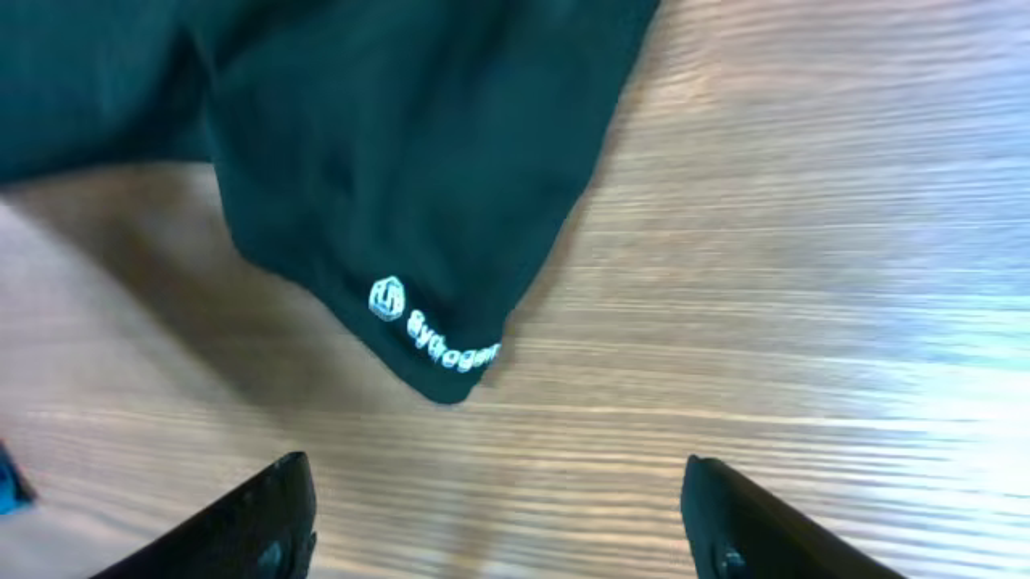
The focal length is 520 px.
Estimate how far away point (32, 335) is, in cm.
36.6
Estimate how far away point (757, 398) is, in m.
0.206
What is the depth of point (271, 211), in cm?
24.9
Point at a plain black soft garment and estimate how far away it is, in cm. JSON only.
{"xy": [395, 119], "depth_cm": 21.2}
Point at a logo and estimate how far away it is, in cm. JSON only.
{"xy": [388, 288], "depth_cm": 23.4}
